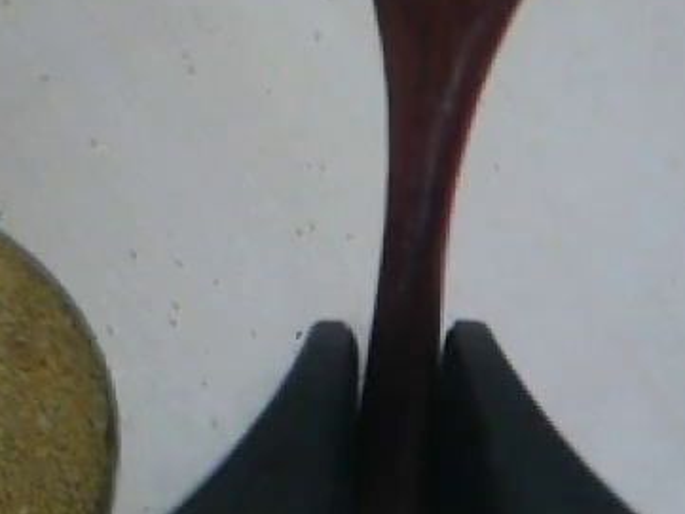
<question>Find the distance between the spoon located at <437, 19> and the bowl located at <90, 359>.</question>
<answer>16.6 cm</answer>
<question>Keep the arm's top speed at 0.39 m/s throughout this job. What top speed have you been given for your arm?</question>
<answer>0.39 m/s</answer>
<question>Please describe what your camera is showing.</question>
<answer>A dark reddish-brown utensil that looks like a spoon is between two dark gripper fingers above a pale, speckled surface, with part of a round thing holding grainy brown-yellow material at the left edge.</answer>
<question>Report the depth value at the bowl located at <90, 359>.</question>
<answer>23.9 cm</answer>
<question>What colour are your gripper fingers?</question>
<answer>They are black or very dark grey.</answer>
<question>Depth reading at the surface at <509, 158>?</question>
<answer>36.3 cm</answer>
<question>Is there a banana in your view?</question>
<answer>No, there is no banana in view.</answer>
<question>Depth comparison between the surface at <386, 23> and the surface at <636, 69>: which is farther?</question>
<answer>the surface at <636, 69></answer>
